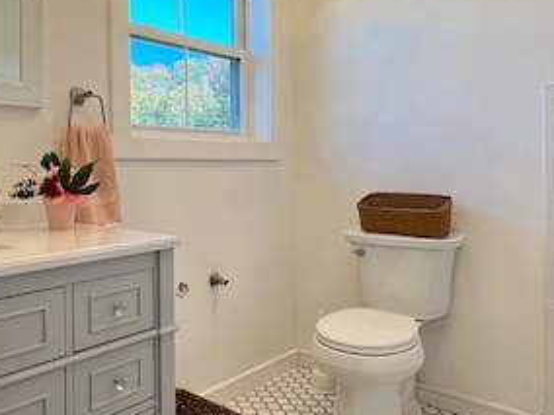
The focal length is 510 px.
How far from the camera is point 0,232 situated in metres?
1.35

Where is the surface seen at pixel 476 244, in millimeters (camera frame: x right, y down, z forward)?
(791, 141, 2288)

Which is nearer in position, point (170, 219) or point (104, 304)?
point (104, 304)

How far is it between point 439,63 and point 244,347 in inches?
60.3

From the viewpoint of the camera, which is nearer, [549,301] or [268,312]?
[549,301]

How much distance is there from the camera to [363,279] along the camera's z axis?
2.32m

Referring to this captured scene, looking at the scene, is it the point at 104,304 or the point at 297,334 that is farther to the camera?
the point at 297,334

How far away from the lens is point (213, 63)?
2.37 m

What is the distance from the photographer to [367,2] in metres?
2.42

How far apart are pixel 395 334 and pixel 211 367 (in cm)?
79

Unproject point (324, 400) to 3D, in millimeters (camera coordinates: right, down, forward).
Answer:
(184, 859, 2420)

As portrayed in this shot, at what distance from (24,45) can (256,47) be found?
1285 millimetres

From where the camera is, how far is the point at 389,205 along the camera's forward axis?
2392mm

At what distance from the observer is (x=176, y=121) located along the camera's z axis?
217 cm

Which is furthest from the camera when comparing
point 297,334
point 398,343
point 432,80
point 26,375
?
point 297,334

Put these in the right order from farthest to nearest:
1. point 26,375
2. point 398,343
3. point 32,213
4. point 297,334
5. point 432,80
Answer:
point 297,334 > point 432,80 > point 398,343 > point 32,213 > point 26,375

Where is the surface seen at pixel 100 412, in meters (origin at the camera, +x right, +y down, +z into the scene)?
(-0.41, 0.46, 1.12)

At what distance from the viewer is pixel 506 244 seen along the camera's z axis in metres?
2.23

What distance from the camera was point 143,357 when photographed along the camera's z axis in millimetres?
1224

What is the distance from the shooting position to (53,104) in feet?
5.07

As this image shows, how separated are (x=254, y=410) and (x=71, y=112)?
1493 millimetres

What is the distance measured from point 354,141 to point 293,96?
40 centimetres

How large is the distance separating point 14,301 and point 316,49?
6.68 feet
